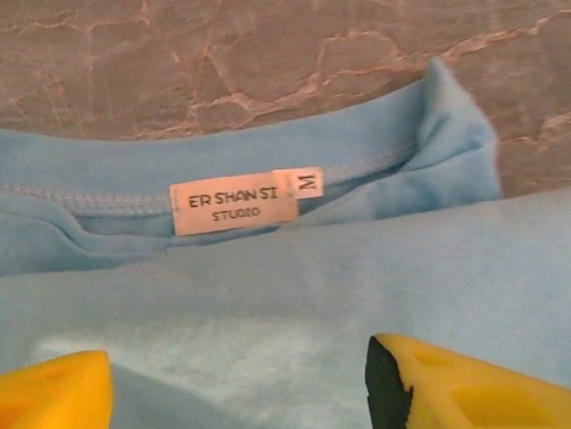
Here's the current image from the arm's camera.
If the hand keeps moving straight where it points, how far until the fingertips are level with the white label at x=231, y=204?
Around 66 mm forward.
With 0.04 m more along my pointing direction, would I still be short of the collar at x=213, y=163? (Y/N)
Y
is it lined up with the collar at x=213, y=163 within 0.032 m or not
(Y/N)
Y
